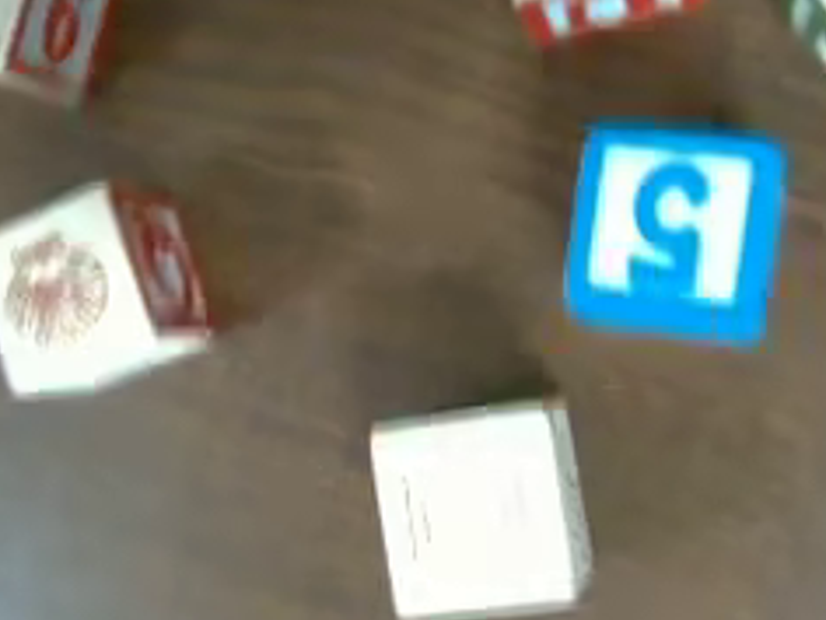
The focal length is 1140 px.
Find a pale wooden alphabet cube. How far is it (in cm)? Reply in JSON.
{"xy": [89, 281], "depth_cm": 20.3}
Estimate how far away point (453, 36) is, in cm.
21.8
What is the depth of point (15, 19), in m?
0.209
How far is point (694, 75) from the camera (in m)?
0.205
